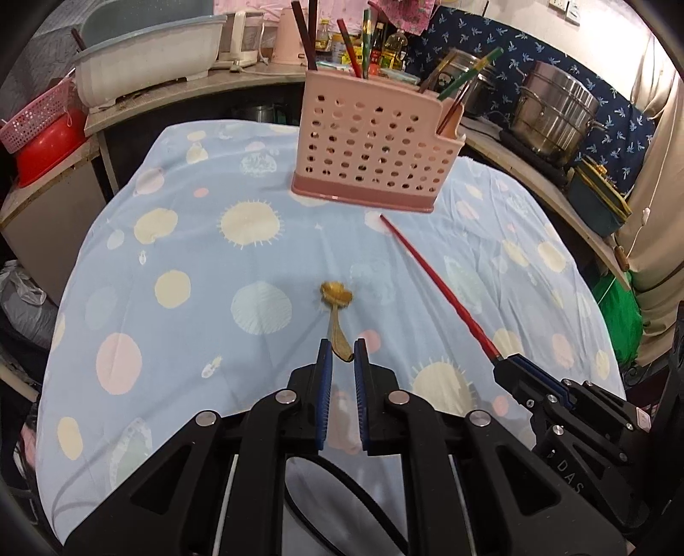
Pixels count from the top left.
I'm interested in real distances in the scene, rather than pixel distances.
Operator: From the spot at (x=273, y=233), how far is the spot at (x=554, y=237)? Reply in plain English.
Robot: Straight line: 48.1 cm.
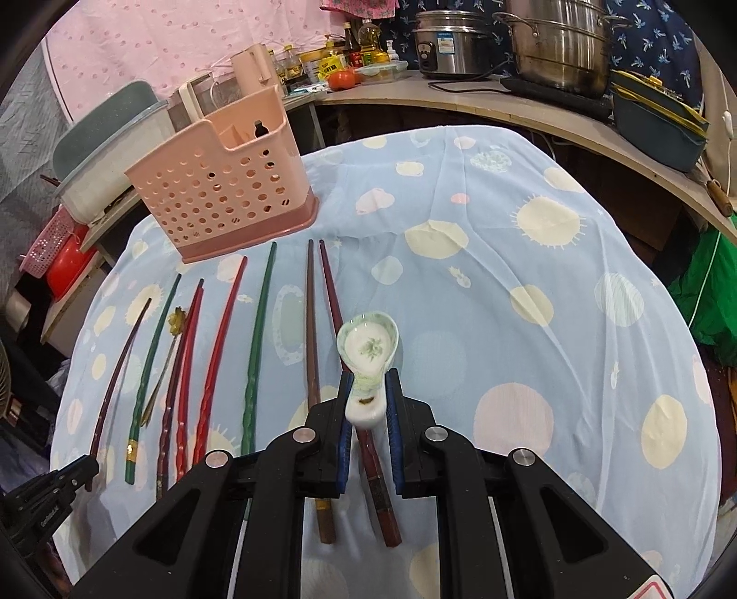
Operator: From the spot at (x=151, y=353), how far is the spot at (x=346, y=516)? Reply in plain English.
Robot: Straight line: 23.8 cm.
